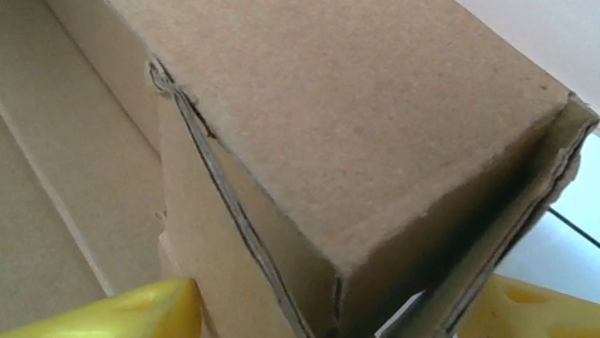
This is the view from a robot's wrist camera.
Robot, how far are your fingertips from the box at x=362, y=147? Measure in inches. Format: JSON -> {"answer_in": 1.6}
